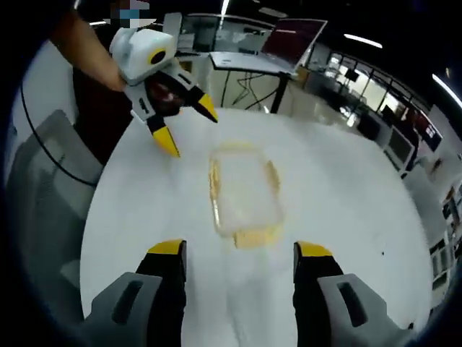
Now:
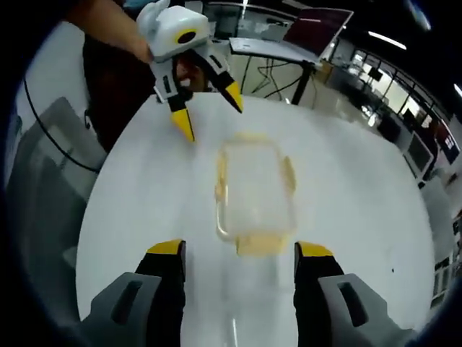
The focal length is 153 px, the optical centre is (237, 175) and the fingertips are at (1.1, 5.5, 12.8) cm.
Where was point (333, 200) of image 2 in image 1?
[316, 197]
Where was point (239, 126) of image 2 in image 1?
[223, 136]
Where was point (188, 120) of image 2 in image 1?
[170, 137]
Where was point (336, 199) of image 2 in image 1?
[319, 195]
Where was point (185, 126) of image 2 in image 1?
[168, 143]
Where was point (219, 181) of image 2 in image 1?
[213, 183]
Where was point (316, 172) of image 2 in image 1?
[298, 173]
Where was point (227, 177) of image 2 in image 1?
[220, 179]
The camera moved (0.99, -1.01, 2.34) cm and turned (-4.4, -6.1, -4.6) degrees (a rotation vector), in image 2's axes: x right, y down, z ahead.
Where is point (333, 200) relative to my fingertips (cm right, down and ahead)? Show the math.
In image 1: (316, 197)
Lens distortion: too large to triangulate
Estimated depth ≈ 22.9 cm
Right of the camera ≈ 16.8 cm
Down from the camera ≈ 4.3 cm
From the fingertips = (right, down, depth) − fingertips = (16.8, 4.3, 22.9) − (1.1, 5.5, 12.8) = (15.7, -1.2, 10.1) cm
If I closed now, would that point be between the fingertips? no
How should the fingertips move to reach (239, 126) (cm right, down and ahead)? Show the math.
In image 1: (223, 136)
Lens distortion: small
Without the rotation = (223, 136) rotated by (4.4, 6.1, 4.6) degrees = (243, 123)
Disparity in x = 243 − 239 = 4 px, too small to triangulate
Estimated depth ≈ 30.4 cm
Right of the camera ≈ 0.4 cm
Down from the camera ≈ -10.2 cm
From the fingertips = (right, down, depth) − fingertips = (0.4, -10.2, 30.4) − (1.1, 5.5, 12.8) = (-0.7, -15.7, 17.6) cm
If I closed now, would that point be between the fingertips? no
